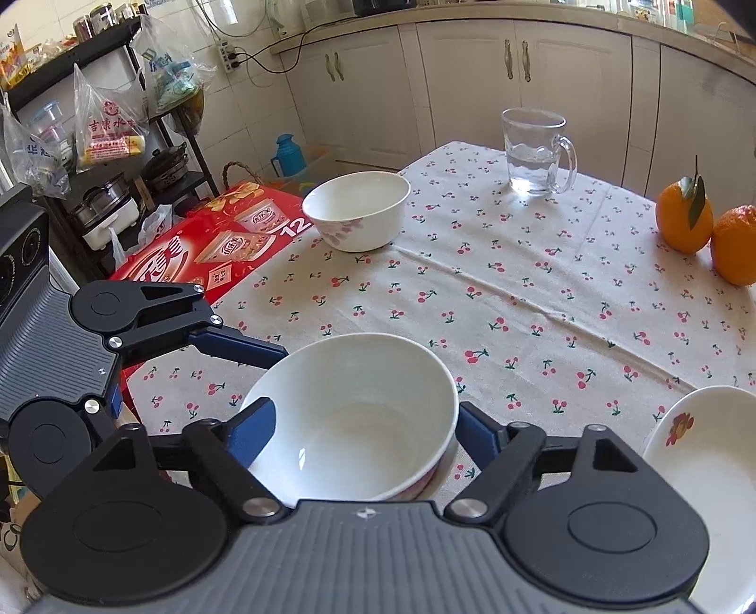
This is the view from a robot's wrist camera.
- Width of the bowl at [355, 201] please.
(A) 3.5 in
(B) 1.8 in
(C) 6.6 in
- A
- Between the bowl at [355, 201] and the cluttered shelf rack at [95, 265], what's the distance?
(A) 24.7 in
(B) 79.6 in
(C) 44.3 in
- C
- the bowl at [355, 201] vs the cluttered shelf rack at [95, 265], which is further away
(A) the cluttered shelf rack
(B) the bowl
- A
